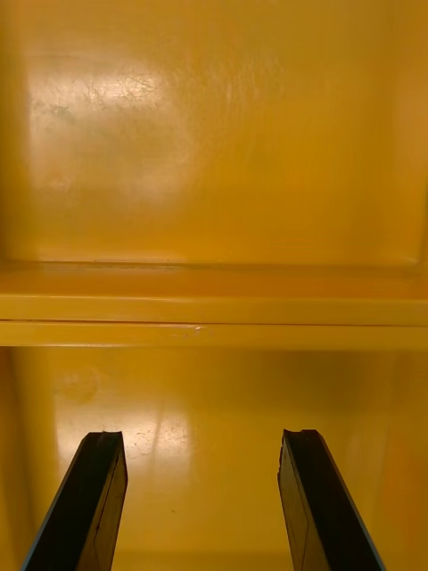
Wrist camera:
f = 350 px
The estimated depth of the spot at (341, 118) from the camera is 22.8 centimeters.
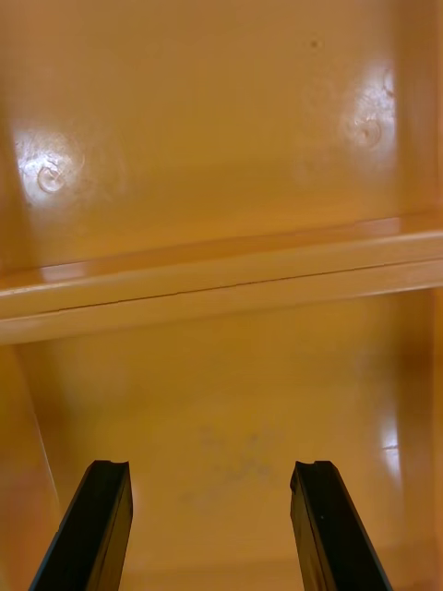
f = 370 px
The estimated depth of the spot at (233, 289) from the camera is 19.0 centimeters.
